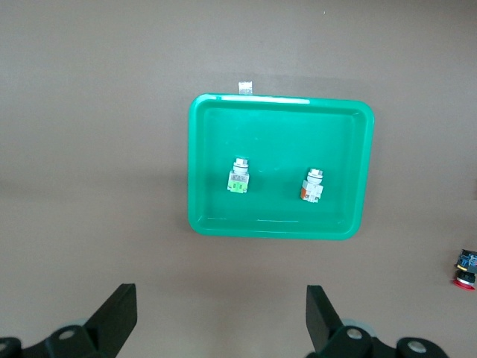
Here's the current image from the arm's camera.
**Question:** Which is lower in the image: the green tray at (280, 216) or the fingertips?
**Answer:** The fingertips.

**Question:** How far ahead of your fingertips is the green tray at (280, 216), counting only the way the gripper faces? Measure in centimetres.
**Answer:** 41.6 cm.

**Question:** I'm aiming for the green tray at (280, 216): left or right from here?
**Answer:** Right.

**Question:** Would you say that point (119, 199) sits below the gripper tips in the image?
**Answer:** No.

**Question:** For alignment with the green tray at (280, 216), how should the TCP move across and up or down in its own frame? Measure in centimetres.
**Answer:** 9.0 cm to the right, then 4.3 cm down.

